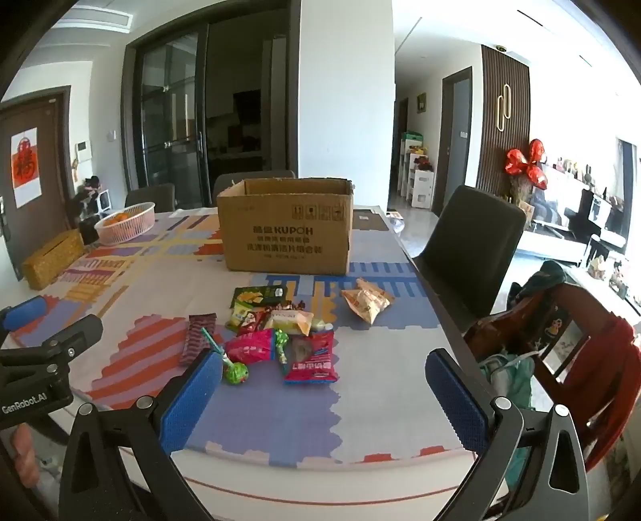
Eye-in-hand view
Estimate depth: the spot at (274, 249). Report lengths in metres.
0.425 metres

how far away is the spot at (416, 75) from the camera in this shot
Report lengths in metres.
2.883 metres

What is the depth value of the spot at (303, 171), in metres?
1.496 metres

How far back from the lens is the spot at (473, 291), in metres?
0.682 metres

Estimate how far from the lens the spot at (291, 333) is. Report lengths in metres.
0.306 metres

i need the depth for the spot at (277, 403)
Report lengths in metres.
0.231 metres

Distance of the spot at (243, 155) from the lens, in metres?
2.787 metres

